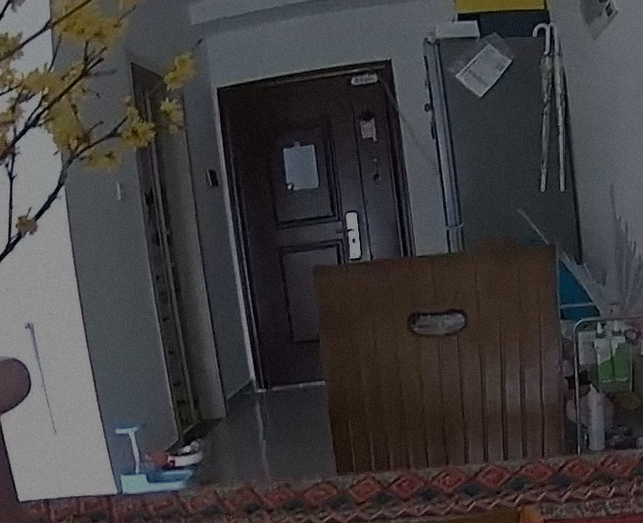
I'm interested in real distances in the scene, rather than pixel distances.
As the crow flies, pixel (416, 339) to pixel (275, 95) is 3.92 meters.
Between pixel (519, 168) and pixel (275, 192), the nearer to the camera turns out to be pixel (519, 168).
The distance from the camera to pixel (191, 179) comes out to 4.12 meters.
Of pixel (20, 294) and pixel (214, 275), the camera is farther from pixel (214, 275).
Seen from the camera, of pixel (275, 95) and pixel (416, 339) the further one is pixel (275, 95).
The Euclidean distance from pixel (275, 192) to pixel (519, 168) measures 2.23 meters.
